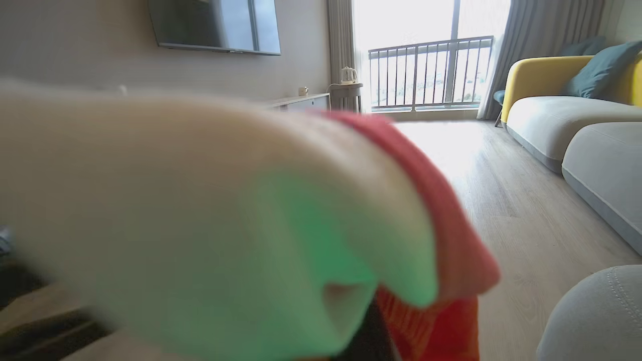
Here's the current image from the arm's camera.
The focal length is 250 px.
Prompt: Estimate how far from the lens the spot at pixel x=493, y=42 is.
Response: 305 centimetres

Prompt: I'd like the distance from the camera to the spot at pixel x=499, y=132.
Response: 245 centimetres

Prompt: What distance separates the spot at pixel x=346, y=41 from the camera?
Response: 332 centimetres

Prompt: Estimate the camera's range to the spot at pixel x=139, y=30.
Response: 128 centimetres

